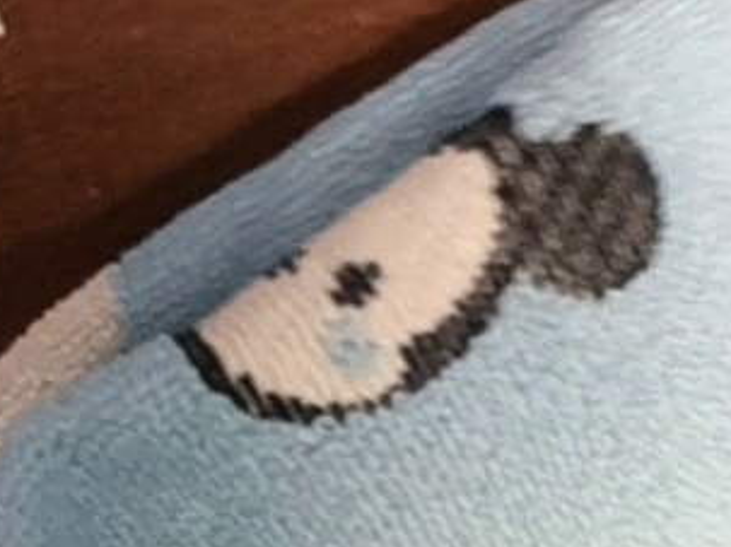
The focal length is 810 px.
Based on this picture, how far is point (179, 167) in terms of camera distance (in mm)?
94

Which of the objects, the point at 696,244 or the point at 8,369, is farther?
the point at 696,244

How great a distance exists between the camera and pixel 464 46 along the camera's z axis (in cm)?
10.1

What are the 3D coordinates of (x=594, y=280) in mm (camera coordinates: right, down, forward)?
(28, 1, 96)

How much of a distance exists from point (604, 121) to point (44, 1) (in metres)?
0.068

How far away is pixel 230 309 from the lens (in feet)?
0.262

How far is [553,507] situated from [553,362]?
0.019m

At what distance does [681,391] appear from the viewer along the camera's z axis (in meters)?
0.106

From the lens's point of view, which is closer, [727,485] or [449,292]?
[449,292]

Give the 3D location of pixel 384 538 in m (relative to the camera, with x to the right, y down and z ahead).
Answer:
(0.003, 0.030, 0.089)

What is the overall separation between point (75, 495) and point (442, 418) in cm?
4.0

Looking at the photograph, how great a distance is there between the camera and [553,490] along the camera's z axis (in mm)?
98

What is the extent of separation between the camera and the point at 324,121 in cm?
9.7

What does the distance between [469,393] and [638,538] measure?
0.129 feet

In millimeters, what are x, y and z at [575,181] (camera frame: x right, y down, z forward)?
(25, -11, 93)

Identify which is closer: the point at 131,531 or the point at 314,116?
the point at 131,531

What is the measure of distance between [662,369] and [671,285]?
0.011 meters

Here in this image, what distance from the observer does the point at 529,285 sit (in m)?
0.092

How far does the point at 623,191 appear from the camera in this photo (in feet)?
0.320

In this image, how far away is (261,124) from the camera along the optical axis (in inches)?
3.80
